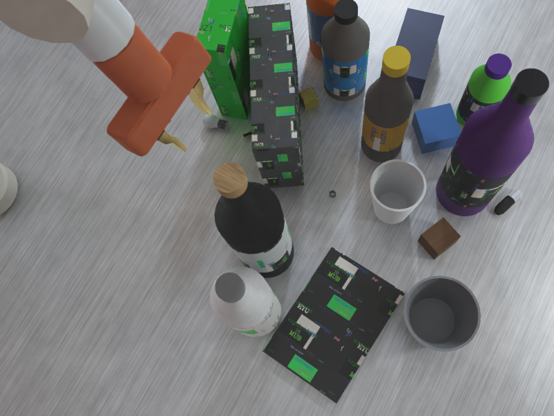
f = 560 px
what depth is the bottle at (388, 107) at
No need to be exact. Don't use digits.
sixty-eight centimetres
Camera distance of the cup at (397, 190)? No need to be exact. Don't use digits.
eighty centimetres
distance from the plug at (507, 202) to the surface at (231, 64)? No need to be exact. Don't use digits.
forty-two centimetres
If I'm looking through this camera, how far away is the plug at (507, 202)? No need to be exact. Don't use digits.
seventy-eight centimetres
